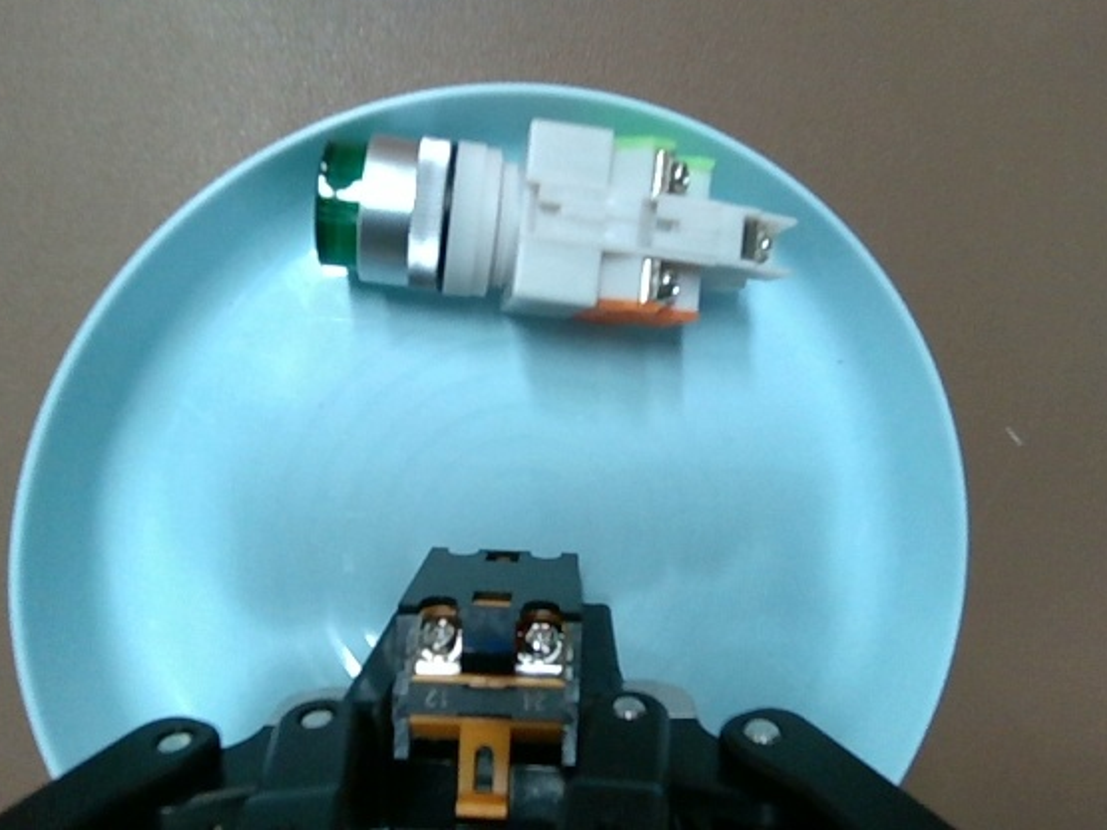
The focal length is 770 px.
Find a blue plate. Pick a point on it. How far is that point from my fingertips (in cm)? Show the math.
Where the fingertips would meet: pixel (499, 652), depth ≈ 16.4 cm
Blue plate: pixel (265, 430), depth ≈ 15.7 cm
Ahead = object depth − fingertip depth = 15.7 − 16.4 = -0.7 cm
Right of the fingertips ≈ -4.7 cm
Down from the fingertips ≈ -4.8 cm
Distance = √(ahead² + right² + down²) = √((-0.7)² + (-4.7)² + (-4.8)²) = 6.8 cm
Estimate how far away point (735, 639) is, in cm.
17.1
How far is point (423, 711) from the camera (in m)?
0.11
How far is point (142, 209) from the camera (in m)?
0.15
